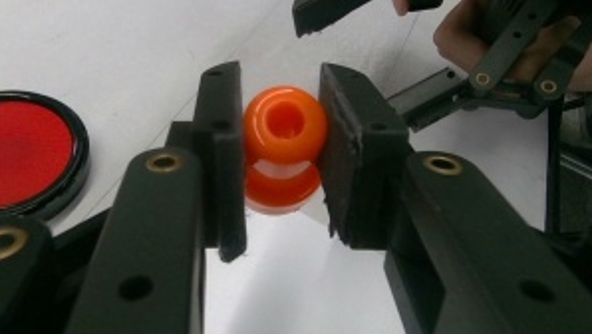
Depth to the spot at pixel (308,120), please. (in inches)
Estimated at 4.1 in.

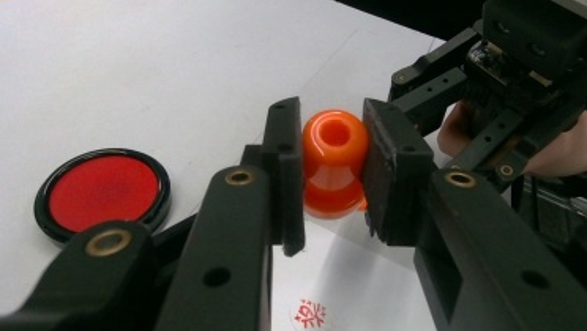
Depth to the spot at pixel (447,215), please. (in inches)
Estimated at 2.5 in.

